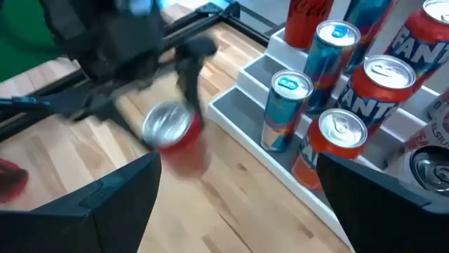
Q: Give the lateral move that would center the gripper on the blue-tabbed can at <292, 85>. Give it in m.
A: 0.074 m right
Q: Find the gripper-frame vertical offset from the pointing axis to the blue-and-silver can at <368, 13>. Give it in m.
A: 0.088 m up
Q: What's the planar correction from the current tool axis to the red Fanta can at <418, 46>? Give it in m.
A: 0.215 m right, then 0.049 m up
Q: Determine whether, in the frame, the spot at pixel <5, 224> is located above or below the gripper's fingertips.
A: Below
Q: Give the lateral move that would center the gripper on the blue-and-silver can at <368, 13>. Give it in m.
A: 0.173 m right
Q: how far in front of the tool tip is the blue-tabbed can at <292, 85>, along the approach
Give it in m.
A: 0.189 m
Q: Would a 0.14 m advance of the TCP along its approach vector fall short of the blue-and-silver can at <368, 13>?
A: Yes
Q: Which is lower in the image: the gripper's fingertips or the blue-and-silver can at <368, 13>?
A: The gripper's fingertips
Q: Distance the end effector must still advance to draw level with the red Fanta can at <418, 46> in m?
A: 0.183 m
